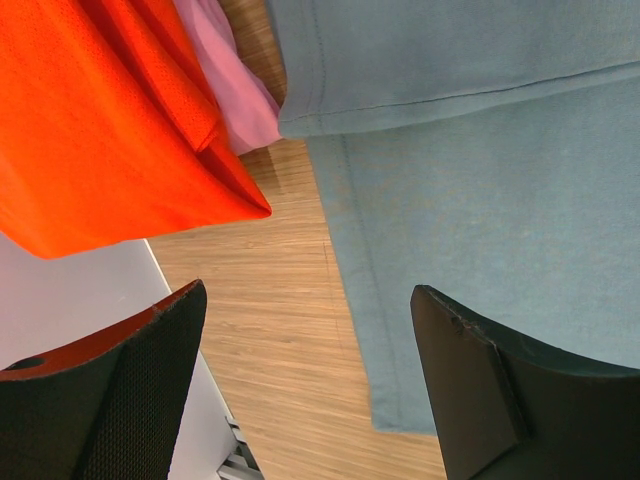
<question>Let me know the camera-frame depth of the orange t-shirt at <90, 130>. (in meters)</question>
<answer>about 0.180 m</answer>
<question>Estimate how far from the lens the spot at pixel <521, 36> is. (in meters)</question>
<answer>about 0.160 m</answer>
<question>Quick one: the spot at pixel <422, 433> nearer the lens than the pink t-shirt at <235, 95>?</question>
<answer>no</answer>
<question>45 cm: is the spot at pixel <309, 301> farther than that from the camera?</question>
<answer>no</answer>
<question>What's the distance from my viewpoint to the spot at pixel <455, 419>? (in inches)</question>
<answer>about 4.1 in</answer>
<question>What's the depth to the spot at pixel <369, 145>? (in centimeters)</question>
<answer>about 21.3 cm</answer>
